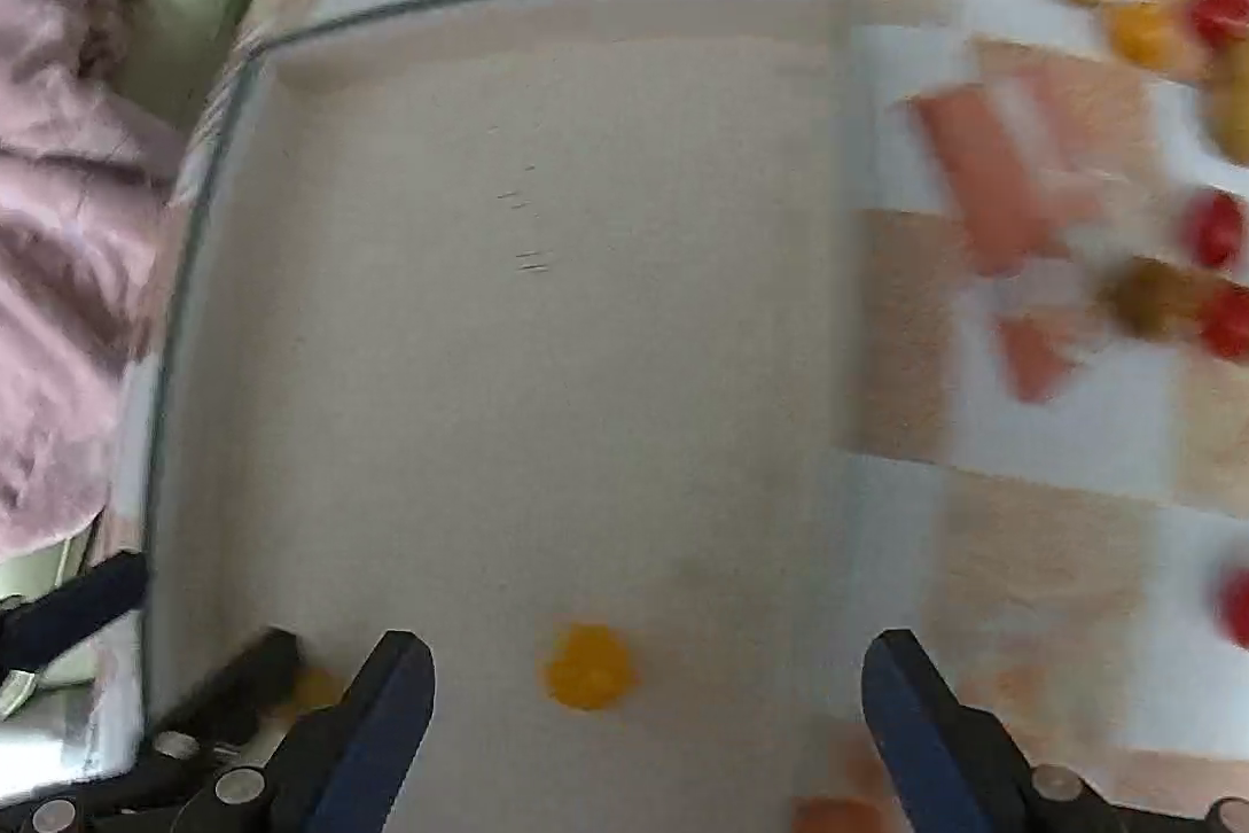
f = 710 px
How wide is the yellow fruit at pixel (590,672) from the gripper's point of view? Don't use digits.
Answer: Two centimetres.
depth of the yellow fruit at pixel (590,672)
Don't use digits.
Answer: Seventeen centimetres.
